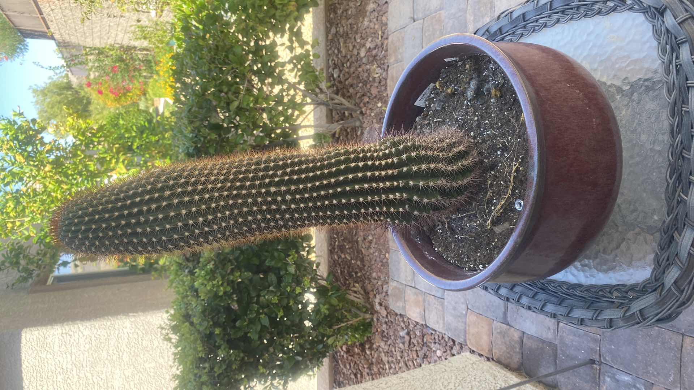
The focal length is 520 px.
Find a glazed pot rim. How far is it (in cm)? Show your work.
Pixel: (531, 173)
Edge pixels: (472, 287), (493, 44)
Apparent size = √((493 - 472)² + (287 - 44)²) = 244 px
Actual size ≈ 27.9 cm
Depth = focal length × actual size / apparent size = 520 × 27.9 / 244 = 59.5 cm
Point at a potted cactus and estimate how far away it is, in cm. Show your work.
Pixel: (384, 180)
Edge pixels: (51, 230), (617, 146)
Apparent size = √((617 - 51)² + (230 - 146)²) = 572 px
Actual size ≈ 75.8 cm
Depth = focal length × actual size / apparent size = 520 × 75.8 / 572 = 68.9 cm
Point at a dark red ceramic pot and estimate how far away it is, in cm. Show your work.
Pixel: (552, 167)
Edge pixels: (516, 42), (539, 277)
Apparent size = √((539 - 516)² + (277 - 42)²) = 236 px
Actual size ≈ 27.1 cm
Depth = focal length × actual size / apparent size = 520 × 27.1 / 236 = 59.7 cm
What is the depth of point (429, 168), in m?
0.651
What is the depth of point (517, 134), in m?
0.627
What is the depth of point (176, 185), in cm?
74.1
